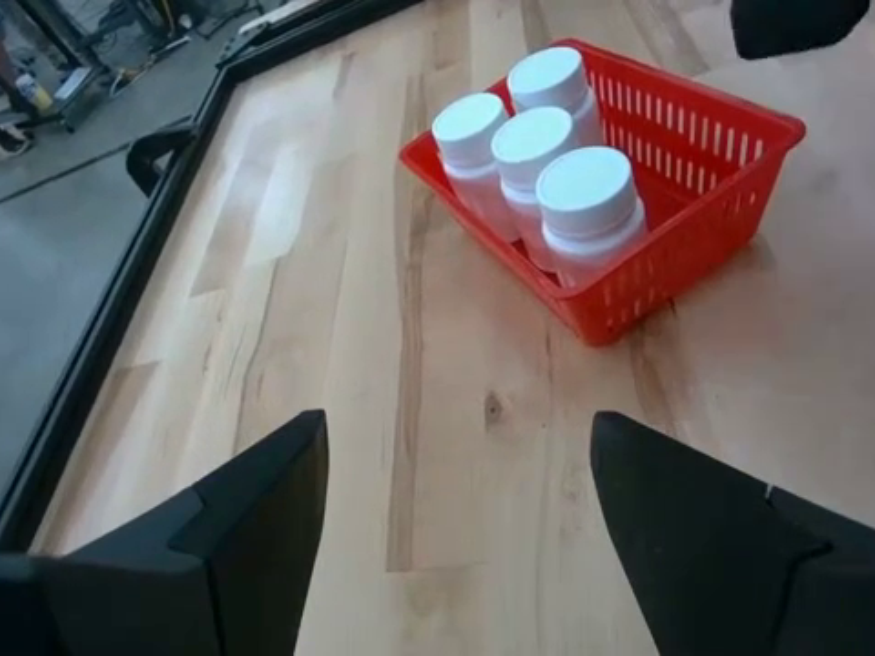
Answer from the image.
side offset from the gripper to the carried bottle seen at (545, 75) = right 2.1 inches
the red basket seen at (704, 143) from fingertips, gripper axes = right 4.7 inches, up 1.8 inches, forward 6.9 inches
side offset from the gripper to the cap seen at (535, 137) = right 1.7 inches
